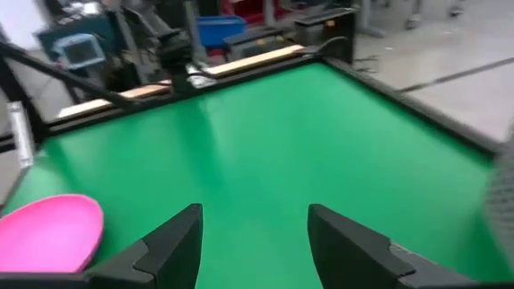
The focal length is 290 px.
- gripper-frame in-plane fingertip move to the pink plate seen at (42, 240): 10.9 in to the left, 7.6 in down
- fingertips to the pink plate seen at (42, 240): 16.5 in
